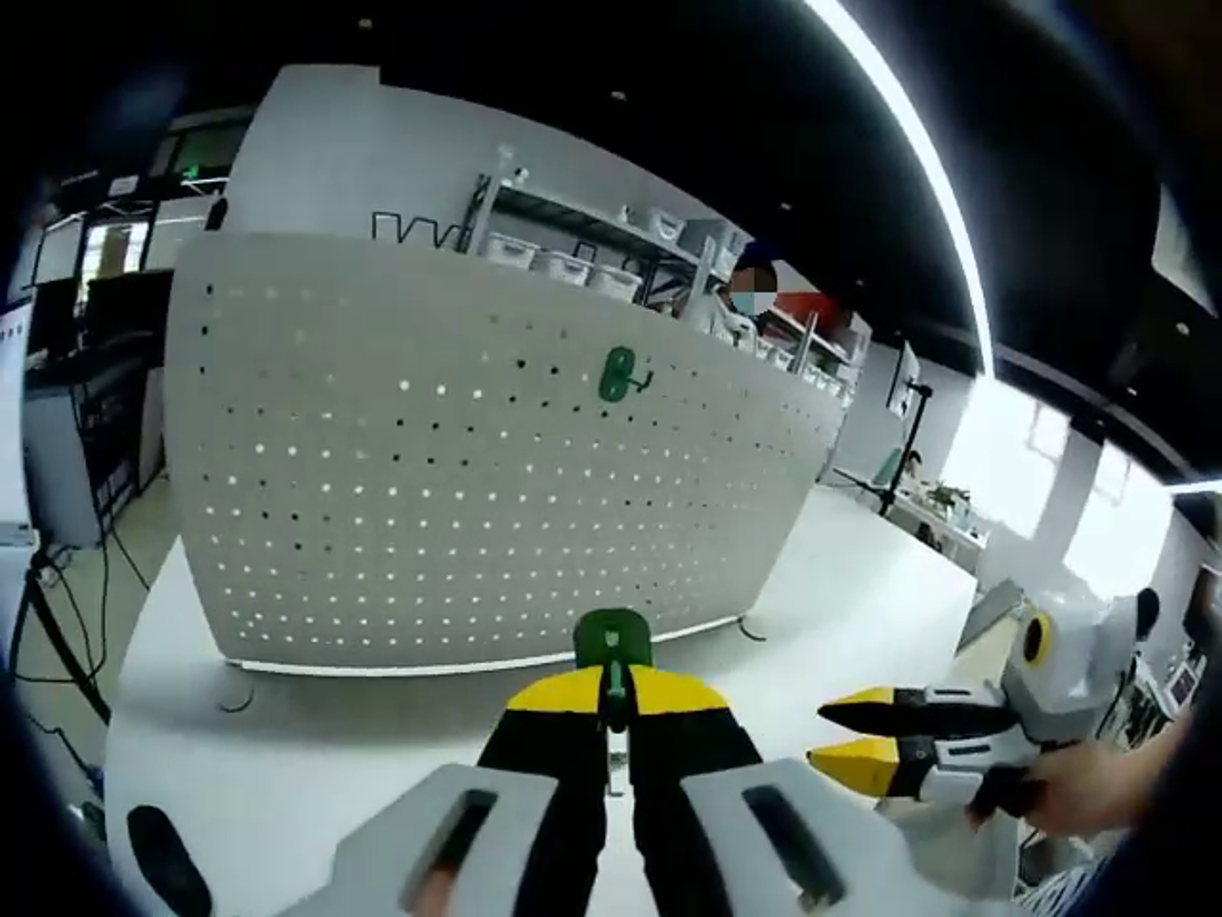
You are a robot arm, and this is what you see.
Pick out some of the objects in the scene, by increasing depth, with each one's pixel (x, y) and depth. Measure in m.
1. white pegboard: [380, 457]; 0.245 m
2. metal shelving unit: [491, 193]; 1.647 m
3. white storage bin: [503, 249]; 1.837 m
4. white storage bin: [558, 266]; 2.108 m
5. white storage bin: [623, 285]; 2.358 m
6. white storage bin: [661, 224]; 2.360 m
7. white storage bin: [724, 262]; 2.548 m

